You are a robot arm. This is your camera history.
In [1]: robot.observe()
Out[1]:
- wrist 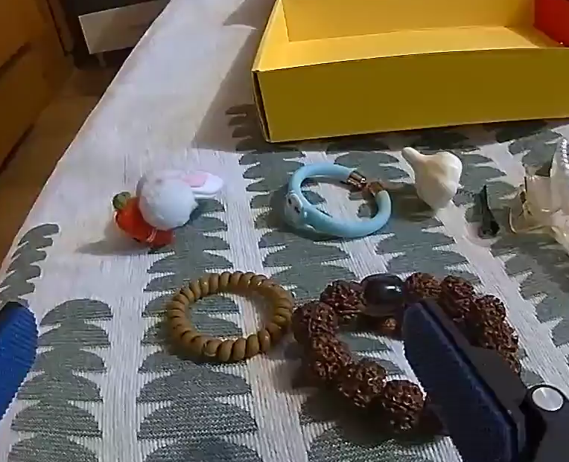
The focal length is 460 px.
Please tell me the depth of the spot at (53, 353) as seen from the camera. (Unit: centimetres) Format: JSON {"answer_cm": 19.8}
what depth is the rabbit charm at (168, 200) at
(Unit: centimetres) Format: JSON {"answer_cm": 23.6}
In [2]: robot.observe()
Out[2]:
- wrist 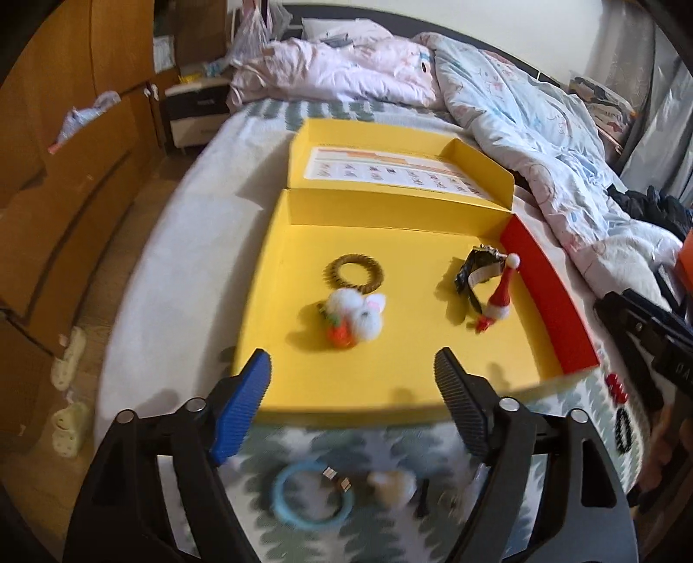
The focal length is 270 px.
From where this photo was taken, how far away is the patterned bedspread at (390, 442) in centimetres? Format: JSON {"answer_cm": 19.5}
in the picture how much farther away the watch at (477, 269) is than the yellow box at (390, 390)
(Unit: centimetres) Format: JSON {"answer_cm": 7.7}
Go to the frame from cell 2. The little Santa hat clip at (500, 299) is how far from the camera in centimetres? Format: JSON {"answer_cm": 24.3}
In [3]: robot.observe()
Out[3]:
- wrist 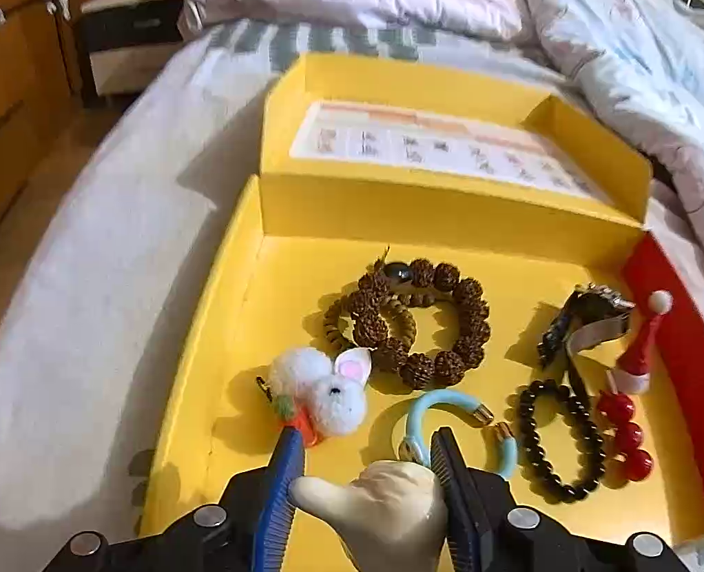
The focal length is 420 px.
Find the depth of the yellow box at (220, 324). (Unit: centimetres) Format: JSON {"answer_cm": 22.8}
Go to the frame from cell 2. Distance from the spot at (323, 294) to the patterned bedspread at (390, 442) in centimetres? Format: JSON {"answer_cm": 15.6}
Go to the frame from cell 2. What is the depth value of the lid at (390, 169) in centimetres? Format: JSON {"answer_cm": 38.6}
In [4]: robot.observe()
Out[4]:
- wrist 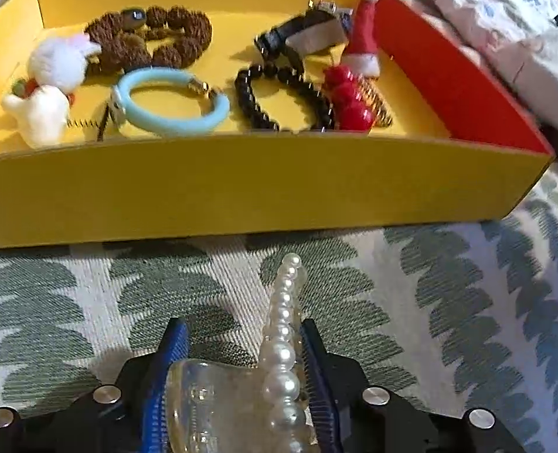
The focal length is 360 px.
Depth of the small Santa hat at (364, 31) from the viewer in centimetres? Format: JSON {"answer_cm": 21.5}
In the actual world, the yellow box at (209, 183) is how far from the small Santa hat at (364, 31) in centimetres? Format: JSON {"answer_cm": 16.9}
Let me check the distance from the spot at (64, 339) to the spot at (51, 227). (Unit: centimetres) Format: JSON {"answer_cm": 4.8}
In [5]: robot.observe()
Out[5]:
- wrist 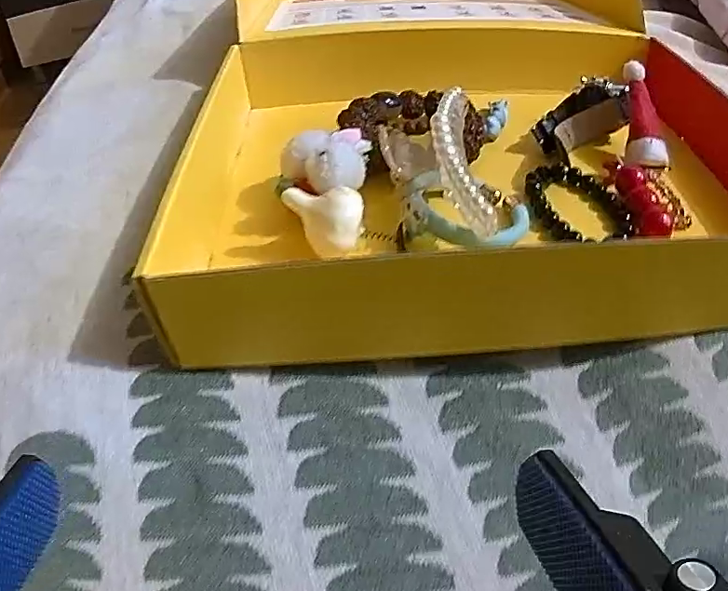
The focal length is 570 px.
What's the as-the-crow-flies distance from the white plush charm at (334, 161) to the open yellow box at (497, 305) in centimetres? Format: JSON {"answer_cm": 11.1}
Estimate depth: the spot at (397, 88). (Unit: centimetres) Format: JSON {"answer_cm": 41.1}
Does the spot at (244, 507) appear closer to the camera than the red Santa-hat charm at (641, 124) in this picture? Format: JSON {"answer": true}
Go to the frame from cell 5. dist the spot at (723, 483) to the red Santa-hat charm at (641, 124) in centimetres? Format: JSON {"answer_cm": 20.6}
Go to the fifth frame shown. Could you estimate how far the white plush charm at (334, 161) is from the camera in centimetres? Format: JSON {"answer_cm": 27.6}
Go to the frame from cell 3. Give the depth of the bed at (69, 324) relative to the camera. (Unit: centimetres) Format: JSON {"answer_cm": 24.7}
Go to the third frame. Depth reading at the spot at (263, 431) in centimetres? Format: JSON {"answer_cm": 21.5}
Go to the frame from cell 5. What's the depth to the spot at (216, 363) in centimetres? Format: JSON {"answer_cm": 23.8}
